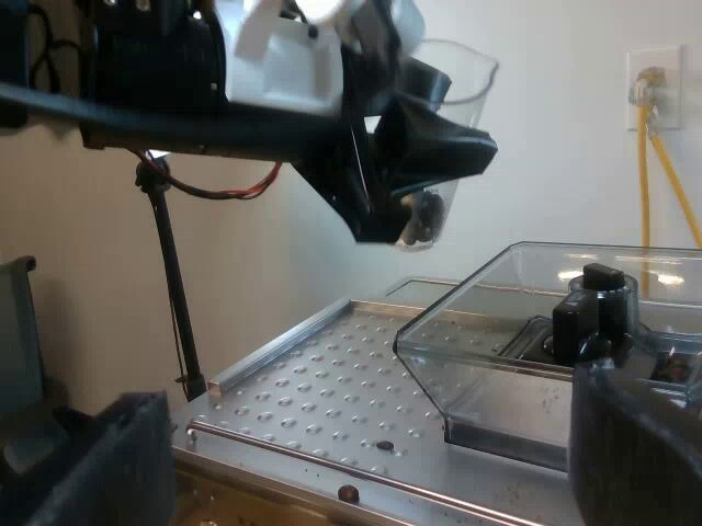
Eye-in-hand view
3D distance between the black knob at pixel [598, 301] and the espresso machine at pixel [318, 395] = 16.6 cm.
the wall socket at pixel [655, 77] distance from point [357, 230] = 86.5 cm.
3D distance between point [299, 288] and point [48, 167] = 87.8 cm.
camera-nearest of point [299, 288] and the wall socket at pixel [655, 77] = The wall socket at pixel [655, 77].
